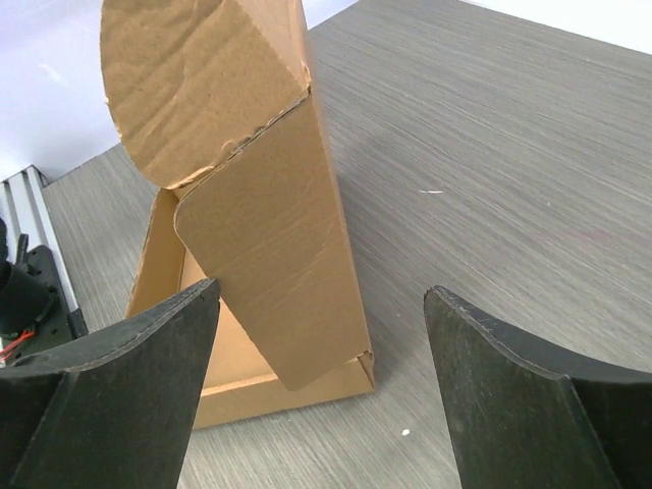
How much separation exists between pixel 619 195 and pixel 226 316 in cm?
38.9

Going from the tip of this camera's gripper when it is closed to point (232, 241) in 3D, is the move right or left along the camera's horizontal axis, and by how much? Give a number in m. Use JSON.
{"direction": "left", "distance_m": 0.030}

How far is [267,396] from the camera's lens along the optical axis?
11.53 inches

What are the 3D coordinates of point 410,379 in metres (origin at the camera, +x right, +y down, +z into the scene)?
(0.066, 0.108, 0.317)

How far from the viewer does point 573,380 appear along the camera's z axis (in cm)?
6.1

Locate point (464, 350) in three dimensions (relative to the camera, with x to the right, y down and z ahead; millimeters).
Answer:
(37, 29, 108)

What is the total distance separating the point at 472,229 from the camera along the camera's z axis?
38.5 centimetres

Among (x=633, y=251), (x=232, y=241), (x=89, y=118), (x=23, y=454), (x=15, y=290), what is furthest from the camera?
(x=89, y=118)

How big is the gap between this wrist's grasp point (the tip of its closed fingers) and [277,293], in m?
0.022

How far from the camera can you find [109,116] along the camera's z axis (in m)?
0.668

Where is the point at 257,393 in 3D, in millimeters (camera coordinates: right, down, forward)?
(-51, 108, 288)

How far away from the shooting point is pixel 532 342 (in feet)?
0.294

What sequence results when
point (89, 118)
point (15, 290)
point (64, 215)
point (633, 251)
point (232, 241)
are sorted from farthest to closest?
point (89, 118) > point (64, 215) > point (15, 290) > point (633, 251) > point (232, 241)

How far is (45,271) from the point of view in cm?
47.0

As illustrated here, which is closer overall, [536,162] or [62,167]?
[536,162]

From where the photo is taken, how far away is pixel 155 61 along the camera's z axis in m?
0.102

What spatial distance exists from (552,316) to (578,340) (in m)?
0.025

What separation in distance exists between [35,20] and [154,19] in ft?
2.061

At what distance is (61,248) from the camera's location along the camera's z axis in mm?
504

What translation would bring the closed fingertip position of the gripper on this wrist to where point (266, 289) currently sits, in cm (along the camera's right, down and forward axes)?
(-2.2, 0.0, 0.9)

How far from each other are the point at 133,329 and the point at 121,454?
2.7cm

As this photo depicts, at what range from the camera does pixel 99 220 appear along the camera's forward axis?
51.9cm

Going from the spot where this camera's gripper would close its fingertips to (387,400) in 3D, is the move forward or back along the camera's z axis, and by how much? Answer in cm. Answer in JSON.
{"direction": "forward", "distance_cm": 16.1}

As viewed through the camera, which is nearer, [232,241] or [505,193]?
[232,241]

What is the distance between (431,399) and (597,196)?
252mm

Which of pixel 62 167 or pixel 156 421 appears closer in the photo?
pixel 156 421

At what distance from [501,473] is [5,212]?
0.715 metres
